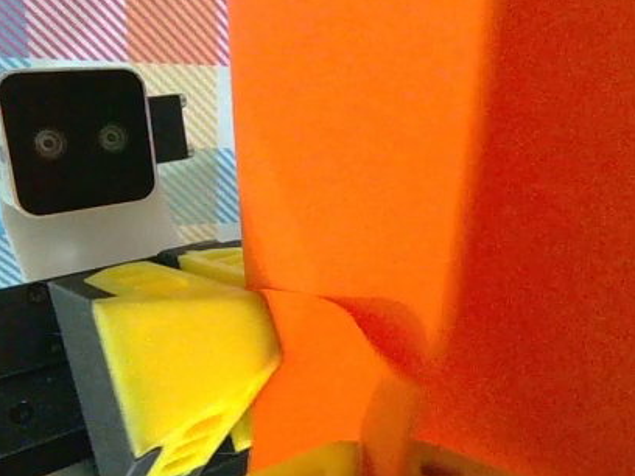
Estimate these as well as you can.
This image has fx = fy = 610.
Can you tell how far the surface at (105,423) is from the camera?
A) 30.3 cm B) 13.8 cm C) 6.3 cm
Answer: B
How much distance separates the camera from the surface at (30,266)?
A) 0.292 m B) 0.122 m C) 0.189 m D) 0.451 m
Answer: C
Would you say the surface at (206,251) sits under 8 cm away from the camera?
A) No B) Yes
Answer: A
